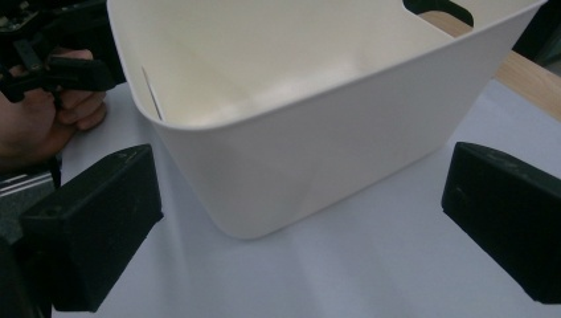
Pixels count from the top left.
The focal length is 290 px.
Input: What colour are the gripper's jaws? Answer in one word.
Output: Black
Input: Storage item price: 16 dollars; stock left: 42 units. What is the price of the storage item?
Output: The storage item costs 16 dollars.
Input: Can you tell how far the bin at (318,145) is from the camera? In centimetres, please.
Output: Measured from the camera, the bin at (318,145) is 16.0 centimetres away.
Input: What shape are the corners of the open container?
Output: Smoothly rounded
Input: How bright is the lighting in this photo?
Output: Fairly dim
